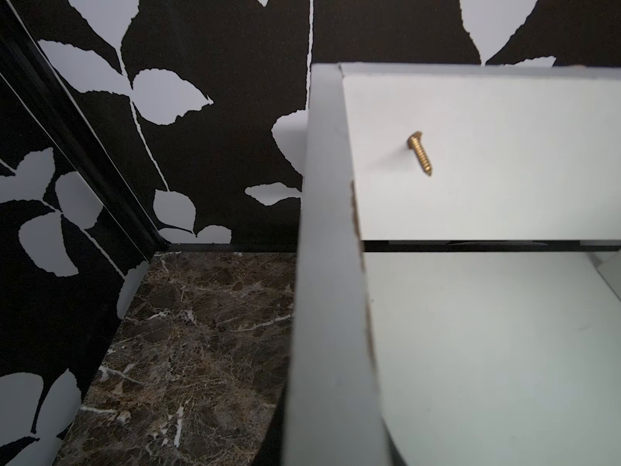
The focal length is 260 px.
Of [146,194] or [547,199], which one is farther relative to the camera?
[146,194]

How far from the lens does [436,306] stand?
145 millimetres

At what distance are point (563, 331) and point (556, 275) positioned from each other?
3.7 centimetres

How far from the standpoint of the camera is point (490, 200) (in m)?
0.122

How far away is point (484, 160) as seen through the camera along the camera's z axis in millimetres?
108

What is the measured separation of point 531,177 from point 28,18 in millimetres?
466

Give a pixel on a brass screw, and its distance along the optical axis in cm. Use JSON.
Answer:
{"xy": [421, 153], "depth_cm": 9.7}

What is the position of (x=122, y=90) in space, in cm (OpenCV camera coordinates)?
(-22.8, -16.3, 33.1)

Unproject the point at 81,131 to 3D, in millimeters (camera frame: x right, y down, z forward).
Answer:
(-298, -125, 359)

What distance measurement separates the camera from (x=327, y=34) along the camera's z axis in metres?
0.274

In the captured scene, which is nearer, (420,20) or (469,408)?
(469,408)

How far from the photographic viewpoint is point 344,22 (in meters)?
0.264

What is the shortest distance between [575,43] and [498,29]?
0.303ft

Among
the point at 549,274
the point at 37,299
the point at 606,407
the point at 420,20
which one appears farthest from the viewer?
the point at 37,299

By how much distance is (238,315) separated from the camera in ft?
1.386

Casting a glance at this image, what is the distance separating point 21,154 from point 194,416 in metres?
0.353

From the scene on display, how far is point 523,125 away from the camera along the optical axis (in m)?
0.097

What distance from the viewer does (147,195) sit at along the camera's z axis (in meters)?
0.456
